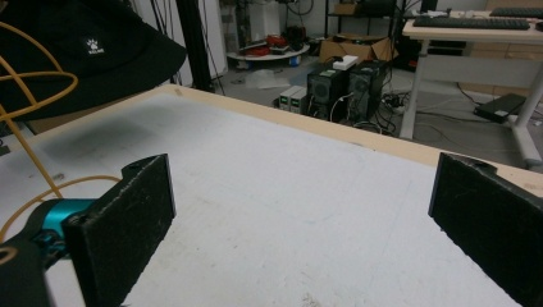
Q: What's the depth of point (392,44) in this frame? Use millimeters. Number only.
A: 2630
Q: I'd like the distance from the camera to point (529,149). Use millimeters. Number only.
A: 1413
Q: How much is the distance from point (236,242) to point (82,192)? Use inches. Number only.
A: 10.8
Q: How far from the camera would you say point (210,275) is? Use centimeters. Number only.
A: 30.1
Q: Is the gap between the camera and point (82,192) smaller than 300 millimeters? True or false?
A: false
